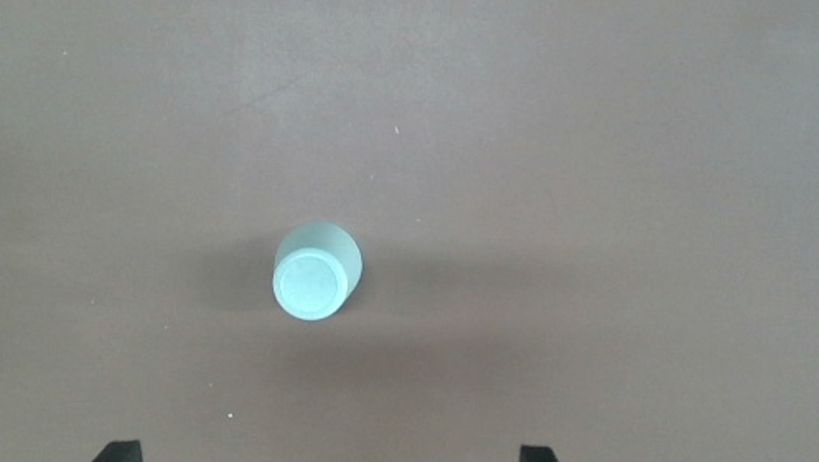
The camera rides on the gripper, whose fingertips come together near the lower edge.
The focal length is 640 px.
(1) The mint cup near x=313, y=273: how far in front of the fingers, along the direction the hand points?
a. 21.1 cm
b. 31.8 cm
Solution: b
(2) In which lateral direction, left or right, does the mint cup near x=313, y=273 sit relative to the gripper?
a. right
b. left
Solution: b
